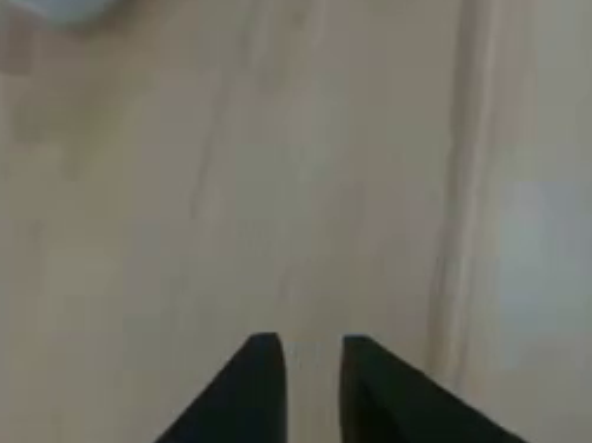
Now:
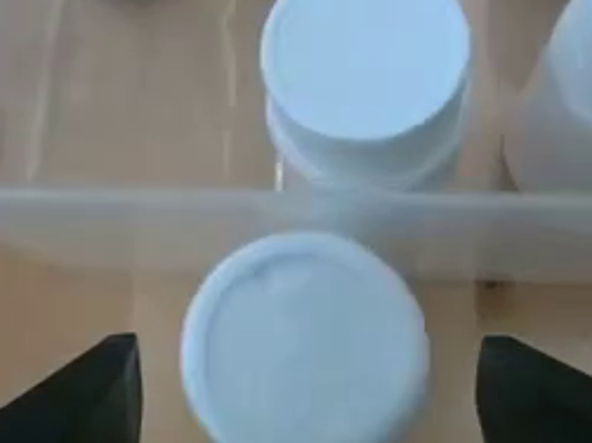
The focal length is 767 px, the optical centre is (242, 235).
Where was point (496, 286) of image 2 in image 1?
out of view
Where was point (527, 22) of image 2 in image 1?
out of view
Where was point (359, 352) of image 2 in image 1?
out of view
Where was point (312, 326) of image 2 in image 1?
out of view
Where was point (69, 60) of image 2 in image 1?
out of view
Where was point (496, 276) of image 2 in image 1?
out of view
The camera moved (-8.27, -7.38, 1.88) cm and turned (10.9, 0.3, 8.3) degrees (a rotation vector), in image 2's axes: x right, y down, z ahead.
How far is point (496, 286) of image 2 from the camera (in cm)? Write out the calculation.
Same point in image 1: out of view, so can't triangulate
Estimated depth ≈ 18.8 cm
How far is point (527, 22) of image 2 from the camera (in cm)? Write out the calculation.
Same point in image 1: out of view, so can't triangulate
Estimated depth ≈ 20.9 cm
